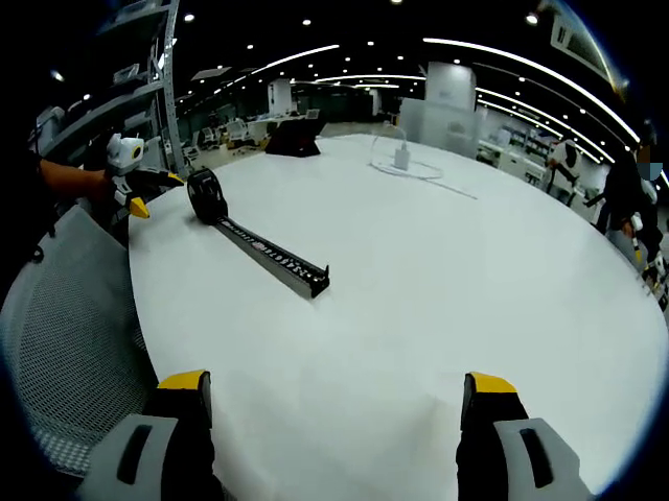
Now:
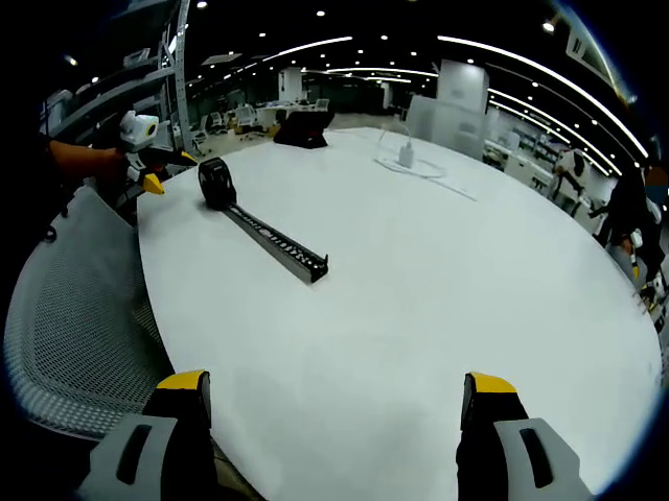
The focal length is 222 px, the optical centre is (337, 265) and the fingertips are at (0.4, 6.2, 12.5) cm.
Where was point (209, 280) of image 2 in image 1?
[200, 298]
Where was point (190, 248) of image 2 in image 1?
[181, 265]
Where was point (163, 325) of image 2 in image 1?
[152, 344]
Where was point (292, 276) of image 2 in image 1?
[290, 291]
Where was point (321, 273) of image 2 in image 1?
[322, 287]
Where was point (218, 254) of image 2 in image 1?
[210, 270]
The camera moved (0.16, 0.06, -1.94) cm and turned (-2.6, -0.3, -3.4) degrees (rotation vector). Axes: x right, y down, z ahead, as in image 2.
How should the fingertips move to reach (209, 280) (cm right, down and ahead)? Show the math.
Same point in image 1: (200, 298)
Lens distortion: too large to triangulate
Depth by eye ≈ 22.0 cm
Right of the camera ≈ -14.4 cm
Down from the camera ≈ 1.7 cm
Offset = (right, down, depth) - fingertips = (-14.4, 1.7, 22.0) - (0.4, 6.2, 12.5) = (-14.8, -4.5, 9.5) cm
Between the fingers? no
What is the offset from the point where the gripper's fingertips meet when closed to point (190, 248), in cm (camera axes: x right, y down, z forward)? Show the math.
Same point in image 1: (181, 265)
Lens distortion: too large to triangulate
Depth by eye ≈ 25.4 cm
Right of the camera ≈ -19.9 cm
Down from the camera ≈ -2.3 cm
Offset = (right, down, depth) - fingertips = (-19.9, -2.3, 25.4) - (0.4, 6.2, 12.5) = (-20.3, -8.5, 12.9) cm
Between the fingers? no
